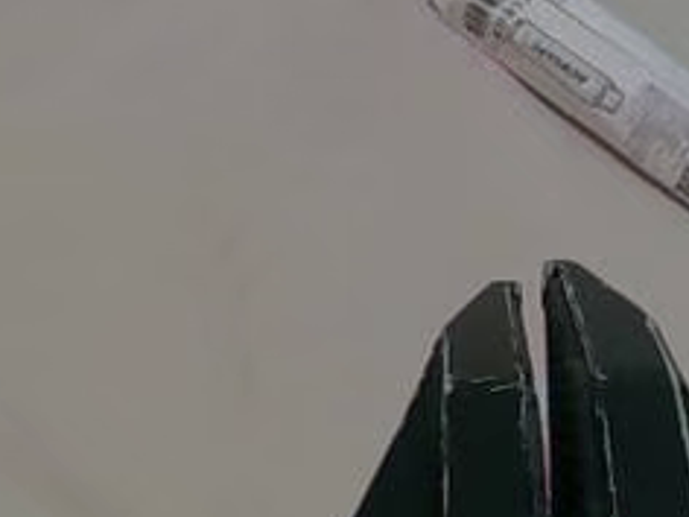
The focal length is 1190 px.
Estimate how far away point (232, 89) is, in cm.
40.0
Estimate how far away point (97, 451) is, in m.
0.325
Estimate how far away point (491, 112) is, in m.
0.387
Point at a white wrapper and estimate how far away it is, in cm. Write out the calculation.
Location: (526, 16)
Endpoints: (603, 142), (668, 56)
Apparent span = √((668 - 603)² + (142 - 56)²) = 108 px
Actual span ≈ 3.6 cm
Depth = focal length · actual span / apparent span = 1190 · 3.6 / 108 = 39.7 cm
